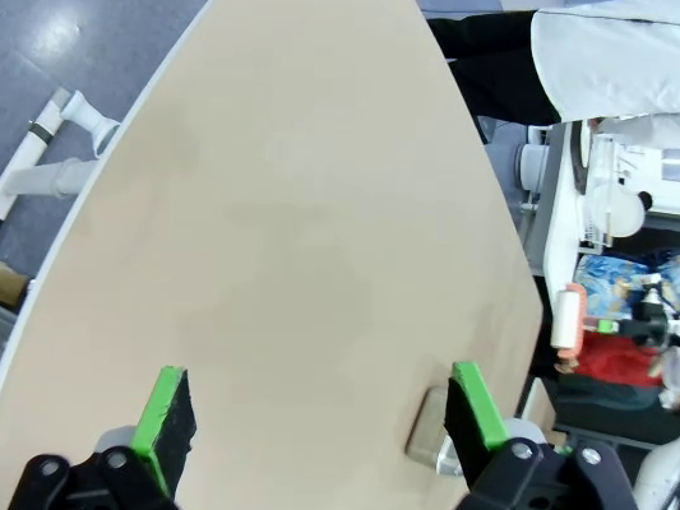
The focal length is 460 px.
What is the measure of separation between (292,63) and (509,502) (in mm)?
333

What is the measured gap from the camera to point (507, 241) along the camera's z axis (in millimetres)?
831

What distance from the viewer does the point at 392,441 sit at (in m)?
0.56

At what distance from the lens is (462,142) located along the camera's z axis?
2.008ft

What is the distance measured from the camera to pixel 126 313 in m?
0.25

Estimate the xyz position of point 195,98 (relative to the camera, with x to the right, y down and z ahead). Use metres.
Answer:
(-0.091, -0.100, 0.273)

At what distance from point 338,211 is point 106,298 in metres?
0.22

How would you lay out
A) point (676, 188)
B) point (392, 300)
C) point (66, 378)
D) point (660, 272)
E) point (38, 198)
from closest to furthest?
point (66, 378) < point (392, 300) < point (38, 198) < point (660, 272) < point (676, 188)

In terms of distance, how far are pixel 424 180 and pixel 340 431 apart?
0.30 meters

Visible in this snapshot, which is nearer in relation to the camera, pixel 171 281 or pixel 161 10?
pixel 171 281

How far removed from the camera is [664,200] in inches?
161.77

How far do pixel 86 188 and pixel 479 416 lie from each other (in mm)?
225

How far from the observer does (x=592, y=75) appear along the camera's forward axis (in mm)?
950

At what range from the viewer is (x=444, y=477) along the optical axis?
76.8 cm

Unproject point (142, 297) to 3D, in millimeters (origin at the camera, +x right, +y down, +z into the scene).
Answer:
(-119, 26, 262)

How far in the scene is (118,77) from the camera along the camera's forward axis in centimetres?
99.2

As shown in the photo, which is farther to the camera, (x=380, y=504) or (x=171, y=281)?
(x=380, y=504)

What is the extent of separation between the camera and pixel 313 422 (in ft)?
1.37

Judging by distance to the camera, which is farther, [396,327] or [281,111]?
[396,327]

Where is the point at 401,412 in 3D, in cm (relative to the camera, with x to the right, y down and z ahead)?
(8.0, 20.1, 56.8)

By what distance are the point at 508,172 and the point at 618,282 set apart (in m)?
1.40

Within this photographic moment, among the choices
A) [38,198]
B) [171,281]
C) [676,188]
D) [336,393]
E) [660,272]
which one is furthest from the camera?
[676,188]

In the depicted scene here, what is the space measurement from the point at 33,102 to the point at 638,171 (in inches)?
182.76
